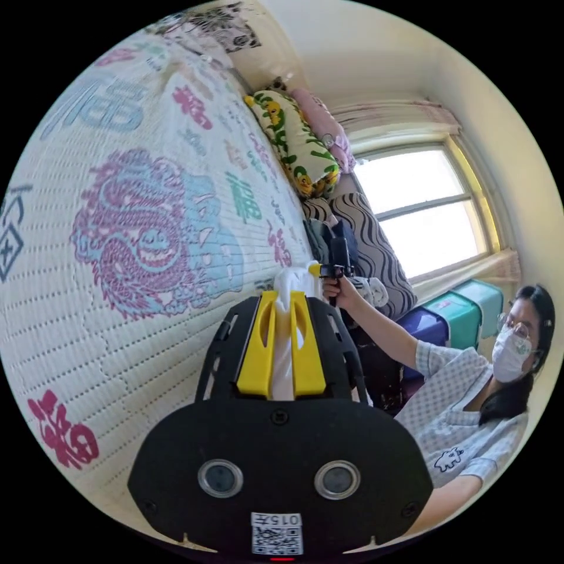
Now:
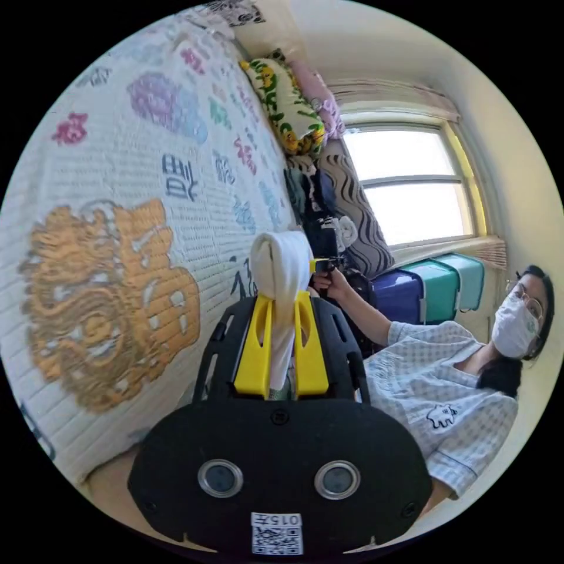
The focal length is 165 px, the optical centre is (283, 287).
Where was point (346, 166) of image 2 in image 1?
[362, 205]
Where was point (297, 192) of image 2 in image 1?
[321, 248]
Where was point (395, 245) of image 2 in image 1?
[416, 278]
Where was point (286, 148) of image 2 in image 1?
[300, 192]
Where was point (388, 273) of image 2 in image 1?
[411, 312]
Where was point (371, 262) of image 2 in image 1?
[395, 305]
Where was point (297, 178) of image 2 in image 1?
[319, 231]
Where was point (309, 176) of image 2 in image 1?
[331, 227]
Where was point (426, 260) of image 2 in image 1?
[447, 293]
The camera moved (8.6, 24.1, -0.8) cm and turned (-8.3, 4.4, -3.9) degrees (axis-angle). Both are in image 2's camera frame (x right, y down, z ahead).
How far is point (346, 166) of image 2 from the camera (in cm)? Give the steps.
Match in image 1: (362, 205)
Lens distortion: too large to triangulate
Estimated depth ≈ 117.9 cm
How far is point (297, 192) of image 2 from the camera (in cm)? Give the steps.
Match in image 1: (321, 248)
Lens distortion: too large to triangulate
Estimated depth ≈ 94.9 cm
